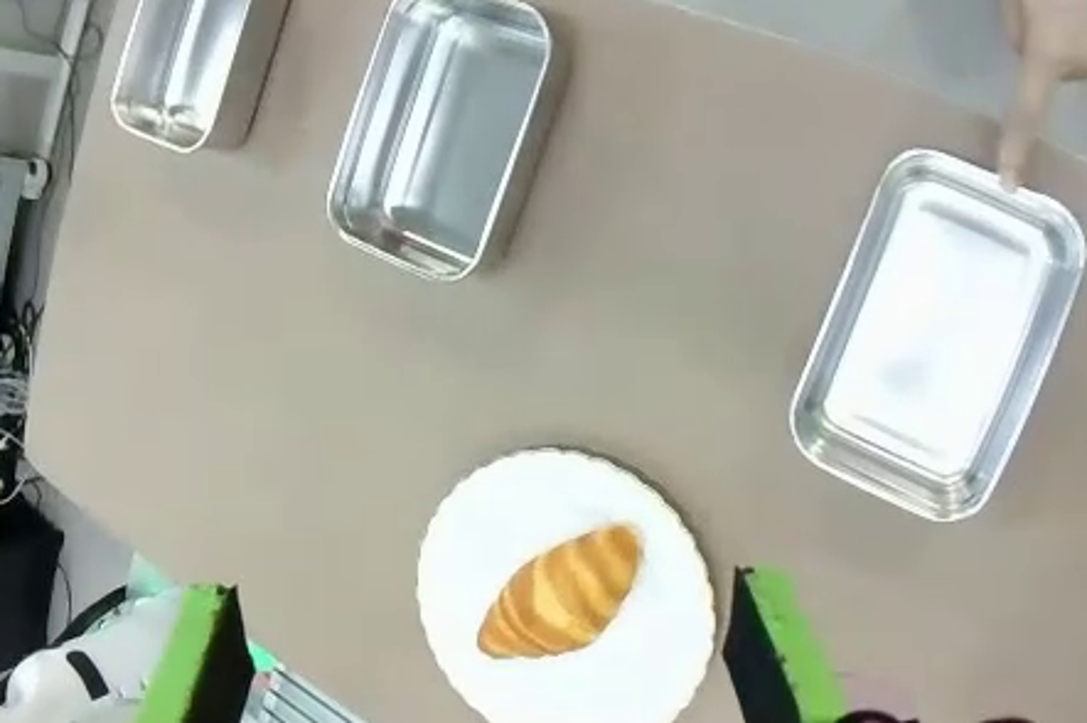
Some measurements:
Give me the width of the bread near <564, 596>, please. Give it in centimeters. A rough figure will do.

7 cm

